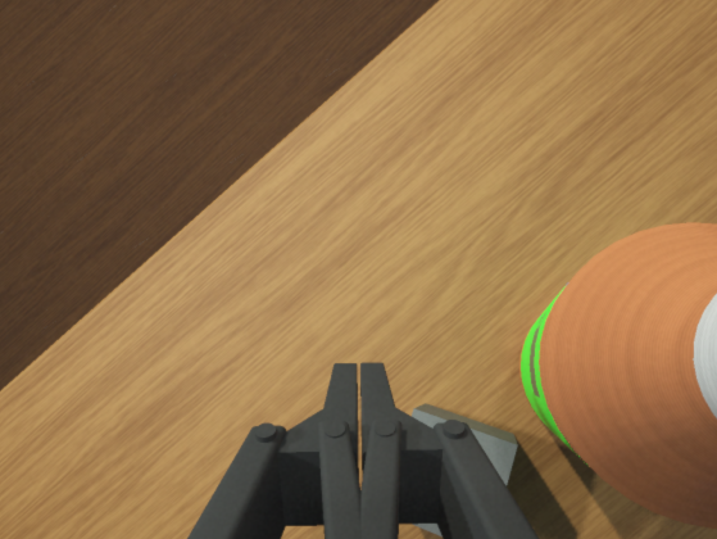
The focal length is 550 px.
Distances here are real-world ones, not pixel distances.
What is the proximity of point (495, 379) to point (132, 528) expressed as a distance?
0.19m

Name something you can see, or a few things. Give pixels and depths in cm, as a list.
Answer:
- bottle (649, 375): 9.5 cm

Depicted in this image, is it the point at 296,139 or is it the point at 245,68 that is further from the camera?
the point at 245,68

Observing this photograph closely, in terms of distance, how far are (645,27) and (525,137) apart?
77mm

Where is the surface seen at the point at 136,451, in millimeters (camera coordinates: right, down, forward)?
(-113, 93, 282)

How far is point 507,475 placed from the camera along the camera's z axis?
0.663 ft

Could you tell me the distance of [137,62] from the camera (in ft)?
3.75

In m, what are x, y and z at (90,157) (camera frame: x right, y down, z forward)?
(-0.551, -0.231, 1.125)

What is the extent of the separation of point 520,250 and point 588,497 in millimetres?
109

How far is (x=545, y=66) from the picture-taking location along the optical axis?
0.27 m

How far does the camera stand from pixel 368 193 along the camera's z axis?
0.28m

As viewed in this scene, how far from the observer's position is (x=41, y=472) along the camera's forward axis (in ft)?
0.96

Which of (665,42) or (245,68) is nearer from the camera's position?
(665,42)

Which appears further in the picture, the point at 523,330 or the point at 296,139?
the point at 296,139

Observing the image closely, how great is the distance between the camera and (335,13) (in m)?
1.05

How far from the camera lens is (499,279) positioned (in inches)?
10.04

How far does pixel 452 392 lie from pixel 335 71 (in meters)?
0.89

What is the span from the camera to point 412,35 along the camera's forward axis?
0.29 meters
